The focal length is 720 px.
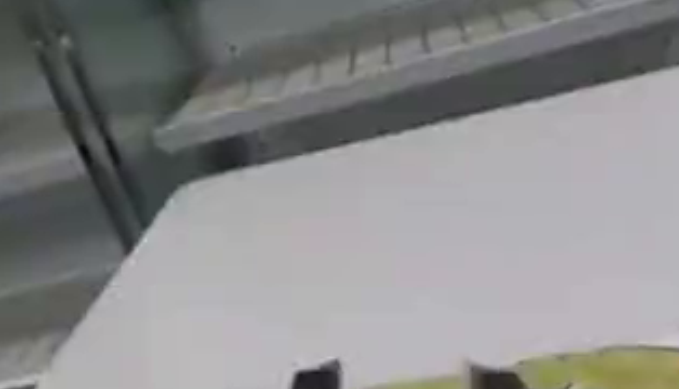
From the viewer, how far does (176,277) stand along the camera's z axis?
0.47 m

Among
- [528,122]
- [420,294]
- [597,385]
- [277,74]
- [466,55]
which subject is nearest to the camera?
[597,385]

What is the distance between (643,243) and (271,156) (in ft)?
3.76

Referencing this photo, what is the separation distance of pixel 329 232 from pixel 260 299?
7.5cm

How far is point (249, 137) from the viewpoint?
1.44m

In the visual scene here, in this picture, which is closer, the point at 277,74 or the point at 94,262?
the point at 277,74

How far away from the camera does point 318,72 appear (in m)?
1.14

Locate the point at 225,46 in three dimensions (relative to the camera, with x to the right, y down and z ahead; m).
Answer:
(-0.218, -0.286, 1.396)

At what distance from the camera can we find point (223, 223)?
1.731 ft

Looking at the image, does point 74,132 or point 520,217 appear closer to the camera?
point 520,217

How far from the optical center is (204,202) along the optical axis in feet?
1.91

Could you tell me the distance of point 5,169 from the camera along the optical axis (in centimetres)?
111.1

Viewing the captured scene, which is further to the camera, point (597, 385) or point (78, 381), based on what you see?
point (78, 381)

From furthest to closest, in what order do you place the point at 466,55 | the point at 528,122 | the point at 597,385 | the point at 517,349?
the point at 466,55
the point at 528,122
the point at 517,349
the point at 597,385

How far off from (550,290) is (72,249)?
1.40 metres

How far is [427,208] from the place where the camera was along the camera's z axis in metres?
0.45

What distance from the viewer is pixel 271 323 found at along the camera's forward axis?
1.266 ft

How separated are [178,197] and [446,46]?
1.856 ft

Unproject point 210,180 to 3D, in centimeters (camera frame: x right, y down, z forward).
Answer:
(-11.0, -1.2, 62.0)

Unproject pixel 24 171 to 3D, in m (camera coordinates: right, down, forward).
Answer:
(-0.465, -0.033, 1.071)

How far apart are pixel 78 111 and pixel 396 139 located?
1.831 feet

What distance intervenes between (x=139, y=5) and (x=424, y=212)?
0.91 meters

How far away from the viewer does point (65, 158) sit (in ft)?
3.42
